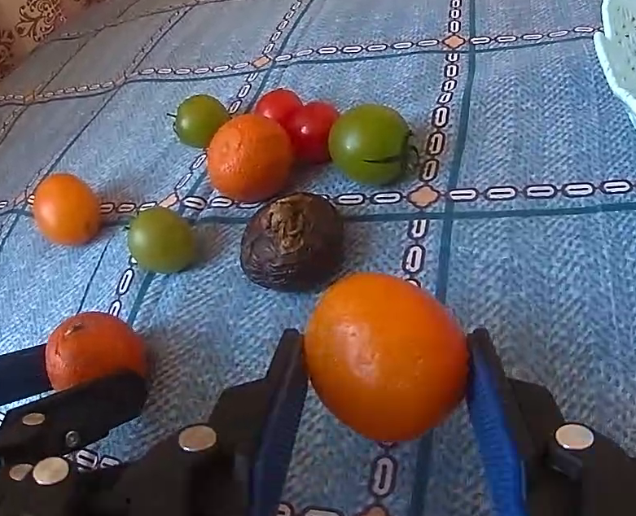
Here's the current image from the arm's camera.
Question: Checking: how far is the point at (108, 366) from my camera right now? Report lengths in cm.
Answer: Approx. 16.1 centimeters

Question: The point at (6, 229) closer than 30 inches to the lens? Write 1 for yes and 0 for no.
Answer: 1

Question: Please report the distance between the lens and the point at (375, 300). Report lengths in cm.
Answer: Approx. 10.7 centimeters

